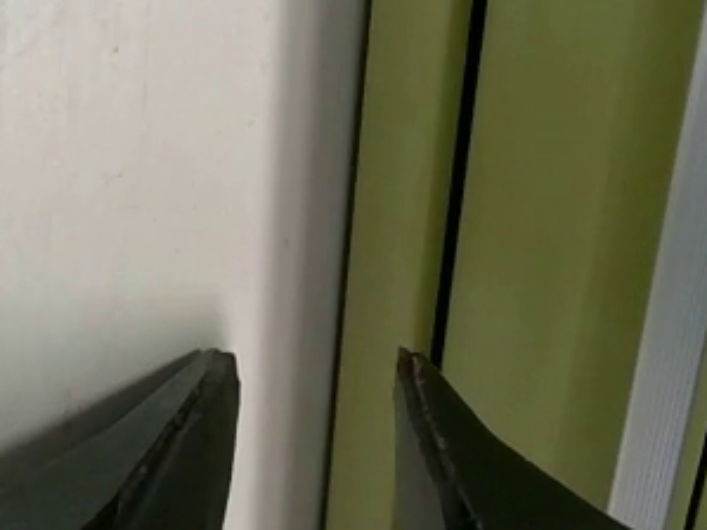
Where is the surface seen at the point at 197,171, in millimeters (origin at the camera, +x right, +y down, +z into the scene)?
(-22, -13, 131)

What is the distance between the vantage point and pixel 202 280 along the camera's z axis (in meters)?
0.14

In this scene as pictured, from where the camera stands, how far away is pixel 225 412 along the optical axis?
0.14m

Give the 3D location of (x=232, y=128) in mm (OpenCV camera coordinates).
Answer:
(-18, -20, 139)

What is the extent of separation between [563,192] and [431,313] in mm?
41

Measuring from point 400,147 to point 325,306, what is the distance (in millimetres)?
37

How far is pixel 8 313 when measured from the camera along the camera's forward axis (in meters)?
0.10

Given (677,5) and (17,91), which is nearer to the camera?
(17,91)

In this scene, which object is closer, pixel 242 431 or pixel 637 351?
pixel 242 431

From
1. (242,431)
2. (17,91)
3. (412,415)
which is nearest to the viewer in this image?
(17,91)

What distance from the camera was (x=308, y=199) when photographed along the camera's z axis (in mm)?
177

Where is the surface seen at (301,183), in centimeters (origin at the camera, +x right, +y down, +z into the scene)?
(-1.0, -1.5, 17.1)

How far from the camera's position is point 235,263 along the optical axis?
14.9 centimetres

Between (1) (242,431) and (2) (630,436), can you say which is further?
(2) (630,436)

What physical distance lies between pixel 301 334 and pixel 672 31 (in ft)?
0.30

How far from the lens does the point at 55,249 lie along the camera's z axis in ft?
0.33

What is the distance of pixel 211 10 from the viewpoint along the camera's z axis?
0.412 ft

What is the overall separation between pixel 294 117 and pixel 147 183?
4.9 cm

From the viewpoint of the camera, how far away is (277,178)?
0.526ft

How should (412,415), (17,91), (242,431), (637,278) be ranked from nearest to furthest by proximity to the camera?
(17,91) → (412,415) → (242,431) → (637,278)

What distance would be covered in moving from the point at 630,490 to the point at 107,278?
0.13 meters

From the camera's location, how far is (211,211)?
0.14m
